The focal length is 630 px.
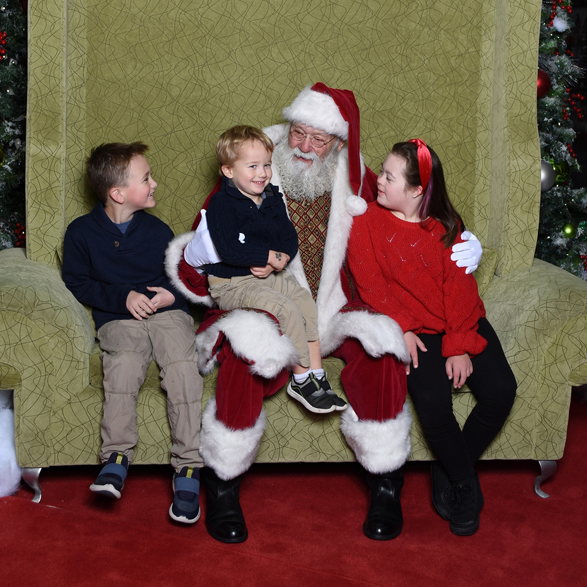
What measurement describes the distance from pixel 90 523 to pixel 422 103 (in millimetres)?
2086

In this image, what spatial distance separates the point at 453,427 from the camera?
6.70 ft

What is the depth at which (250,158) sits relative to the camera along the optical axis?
2072mm

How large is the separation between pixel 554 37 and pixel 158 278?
2.55 meters

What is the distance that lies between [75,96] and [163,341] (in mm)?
1153

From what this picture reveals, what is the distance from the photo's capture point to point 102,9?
2.54 meters

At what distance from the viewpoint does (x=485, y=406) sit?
2100 mm

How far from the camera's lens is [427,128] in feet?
8.87

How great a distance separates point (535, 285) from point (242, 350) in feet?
3.79

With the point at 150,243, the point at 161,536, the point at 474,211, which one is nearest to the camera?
the point at 161,536

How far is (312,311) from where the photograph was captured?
2.18 meters

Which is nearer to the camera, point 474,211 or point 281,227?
point 281,227

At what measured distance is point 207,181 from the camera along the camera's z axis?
8.60 feet

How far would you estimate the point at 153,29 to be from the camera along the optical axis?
256 centimetres

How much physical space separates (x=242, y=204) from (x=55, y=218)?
81cm

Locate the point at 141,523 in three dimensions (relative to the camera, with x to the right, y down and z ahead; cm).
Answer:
(-49, 74, 202)

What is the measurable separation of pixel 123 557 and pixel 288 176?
55.0 inches

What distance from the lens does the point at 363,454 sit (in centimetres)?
200

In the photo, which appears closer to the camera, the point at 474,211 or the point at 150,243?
the point at 150,243

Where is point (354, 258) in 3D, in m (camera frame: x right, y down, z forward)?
(0.22, -0.13, 2.28)

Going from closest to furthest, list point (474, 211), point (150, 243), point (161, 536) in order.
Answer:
point (161, 536)
point (150, 243)
point (474, 211)

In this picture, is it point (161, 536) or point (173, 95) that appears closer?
point (161, 536)

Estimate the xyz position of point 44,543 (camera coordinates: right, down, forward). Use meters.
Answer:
(-0.75, 0.75, 1.88)
